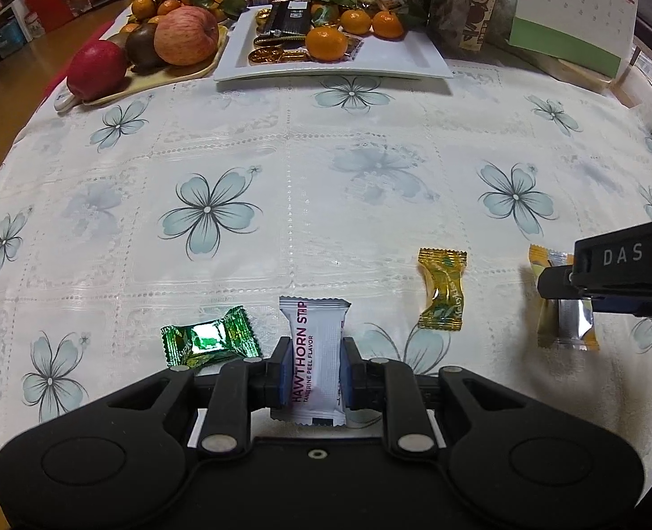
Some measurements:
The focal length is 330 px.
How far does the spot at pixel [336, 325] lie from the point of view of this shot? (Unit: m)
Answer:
0.155 meters.
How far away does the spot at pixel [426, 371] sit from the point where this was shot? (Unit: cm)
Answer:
19.0 centimeters.
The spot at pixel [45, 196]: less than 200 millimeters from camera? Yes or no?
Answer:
No.
